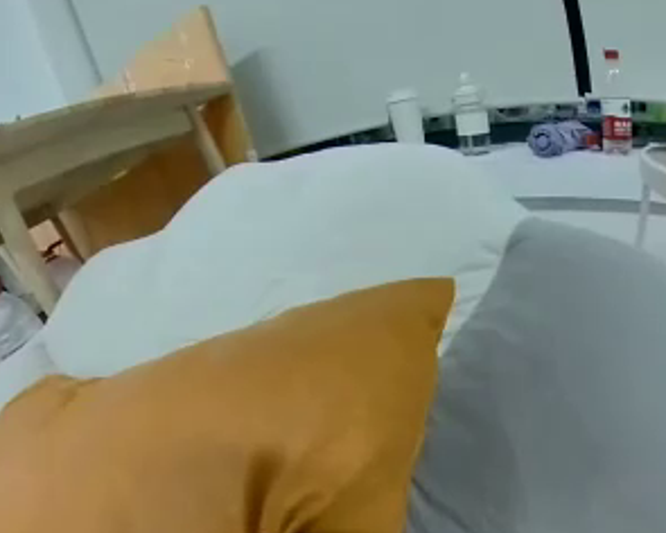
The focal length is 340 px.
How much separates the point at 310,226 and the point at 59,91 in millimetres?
1639

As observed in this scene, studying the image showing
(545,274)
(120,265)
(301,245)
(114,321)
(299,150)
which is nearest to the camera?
(545,274)

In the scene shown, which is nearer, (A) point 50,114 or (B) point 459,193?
(B) point 459,193

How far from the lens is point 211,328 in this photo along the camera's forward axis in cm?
38.7

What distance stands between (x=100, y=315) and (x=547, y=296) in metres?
0.520

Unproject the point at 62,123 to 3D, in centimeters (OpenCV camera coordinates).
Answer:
(-47.6, -29.8, 52.4)

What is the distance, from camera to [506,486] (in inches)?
5.94

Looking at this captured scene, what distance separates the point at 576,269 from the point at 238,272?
12.90 inches

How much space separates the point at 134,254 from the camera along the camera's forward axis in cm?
47.6

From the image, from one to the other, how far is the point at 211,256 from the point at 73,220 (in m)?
1.625

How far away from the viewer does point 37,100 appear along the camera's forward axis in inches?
51.85

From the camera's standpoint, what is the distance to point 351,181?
37.0 cm

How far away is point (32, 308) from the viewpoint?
1136 mm

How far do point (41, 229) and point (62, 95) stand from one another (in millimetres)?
672

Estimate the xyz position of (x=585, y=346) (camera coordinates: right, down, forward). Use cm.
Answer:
(15.4, 3.9, 18.3)

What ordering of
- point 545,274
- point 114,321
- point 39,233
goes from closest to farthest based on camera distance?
point 545,274
point 114,321
point 39,233

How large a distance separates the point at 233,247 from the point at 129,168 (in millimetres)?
1047

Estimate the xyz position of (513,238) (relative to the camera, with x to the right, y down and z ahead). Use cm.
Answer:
(14.5, -2.8, 27.2)

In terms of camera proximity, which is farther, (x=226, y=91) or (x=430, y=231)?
(x=226, y=91)

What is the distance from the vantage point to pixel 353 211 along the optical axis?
352 millimetres

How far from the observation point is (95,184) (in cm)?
117.0

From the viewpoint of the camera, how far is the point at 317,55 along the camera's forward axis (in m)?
1.058

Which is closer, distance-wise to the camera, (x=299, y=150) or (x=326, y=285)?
(x=326, y=285)
